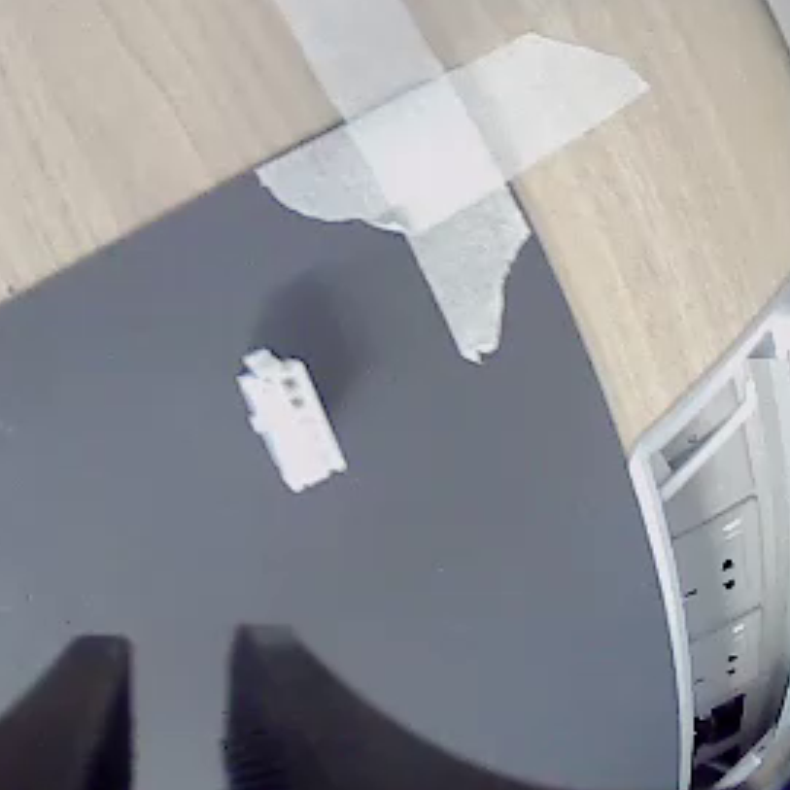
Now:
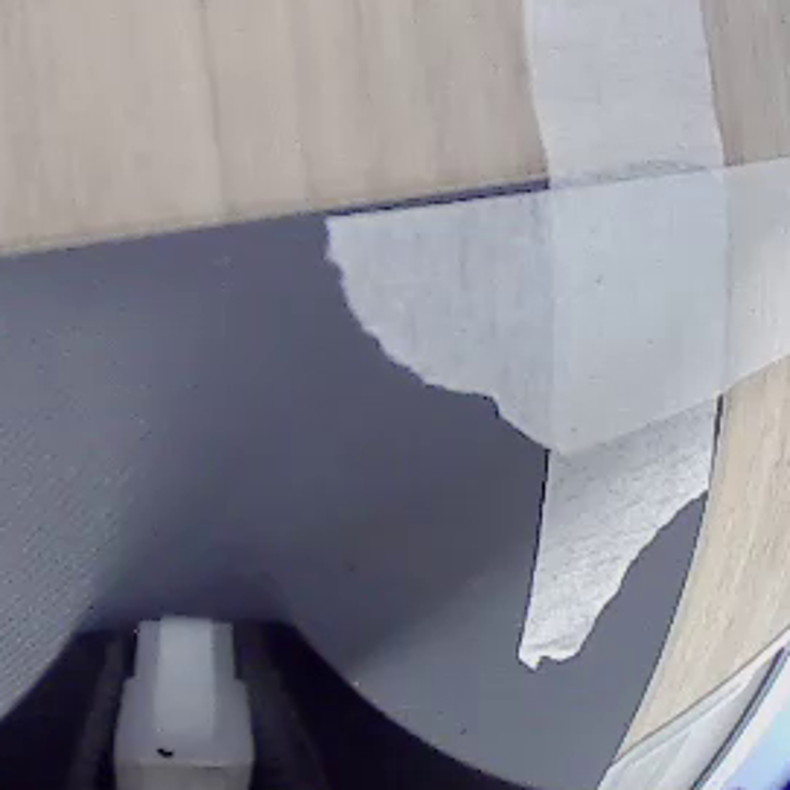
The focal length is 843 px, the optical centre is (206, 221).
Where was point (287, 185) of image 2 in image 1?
[234, 163]
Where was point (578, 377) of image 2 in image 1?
[403, 197]
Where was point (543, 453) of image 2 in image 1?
[401, 236]
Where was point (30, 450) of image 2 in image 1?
[174, 306]
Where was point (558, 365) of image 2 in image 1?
[388, 195]
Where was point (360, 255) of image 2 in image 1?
[274, 179]
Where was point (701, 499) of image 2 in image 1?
[532, 242]
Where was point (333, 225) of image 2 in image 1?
[258, 171]
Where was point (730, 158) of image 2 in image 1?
[449, 67]
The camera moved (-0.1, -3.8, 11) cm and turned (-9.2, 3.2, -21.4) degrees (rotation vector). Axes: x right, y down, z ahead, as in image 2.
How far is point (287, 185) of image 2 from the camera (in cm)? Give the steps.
Match in image 1: (234, 163)
Lens distortion: small
Corrected for the turn = (234, 163) rotated by (9.2, -3.2, 21.4) degrees = (233, 33)
Parallax in y = 33 - 185 = -152 px
Pixels from centre = 33 - 221 = -188 px
Depth = (focal length · move down - pixels from centre · move ahead) / parallax = (843 · (-3.8) - (-188) · 11) / (-152) = (-3203.4 - (-2068)) / (-152) = -1135.4 / (-152) = 7.5 cm
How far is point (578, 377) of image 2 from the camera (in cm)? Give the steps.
Match in image 1: (403, 197)
Lens distortion: too large to triangulate
Depth ≈ 8.2 cm
